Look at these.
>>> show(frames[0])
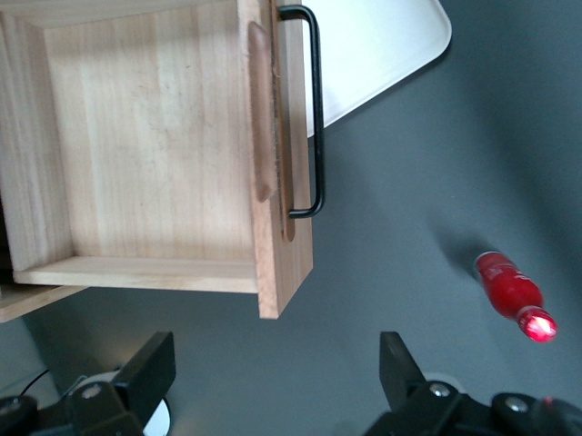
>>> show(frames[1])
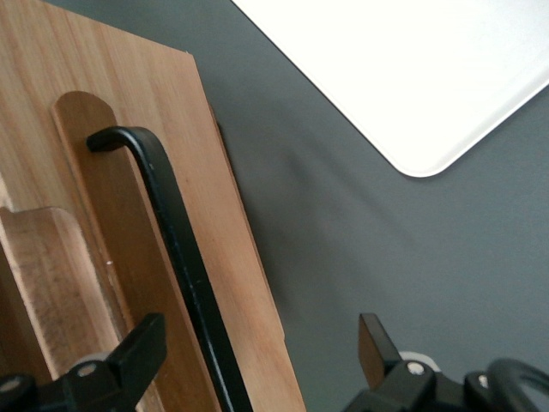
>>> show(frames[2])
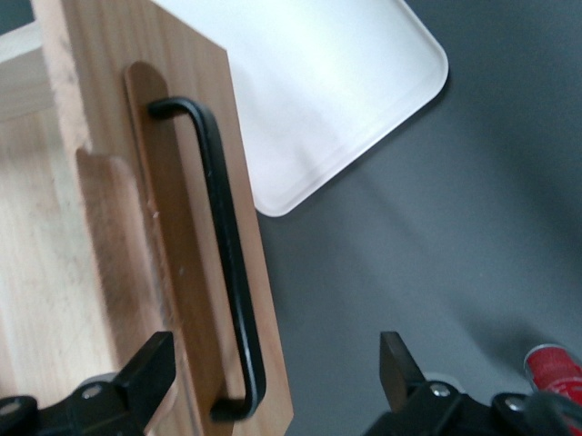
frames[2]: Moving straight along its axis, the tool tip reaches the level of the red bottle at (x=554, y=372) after 15.9 centimeters.
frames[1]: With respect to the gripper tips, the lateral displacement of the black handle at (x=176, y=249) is 3.7 centimeters to the left.
